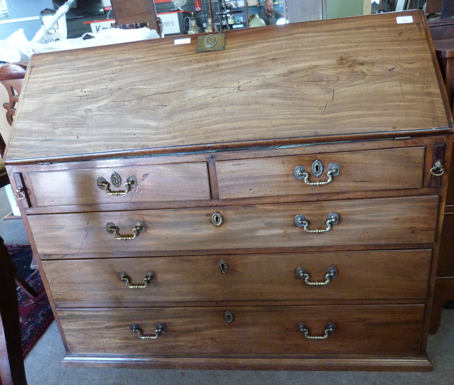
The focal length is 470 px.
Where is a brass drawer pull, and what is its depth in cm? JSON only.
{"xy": [316, 171], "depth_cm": 115.2}
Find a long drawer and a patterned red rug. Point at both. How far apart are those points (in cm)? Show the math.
Long drawer: at (241, 227), depth: about 123.0 cm
Patterned red rug: at (29, 305), depth: about 181.0 cm
Offset across the image: about 86.0 cm
Depth offset = 181.0 - 123.0 = 58.0 cm
Distance = sqrt(offset across the image^2 + depth offset^2) = sqrt(86.0^2 + 58.0^2) = 103.7 cm
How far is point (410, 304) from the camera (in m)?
1.272
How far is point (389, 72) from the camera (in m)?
1.153
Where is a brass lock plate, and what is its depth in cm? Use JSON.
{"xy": [210, 42], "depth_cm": 126.2}
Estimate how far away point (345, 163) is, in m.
1.141
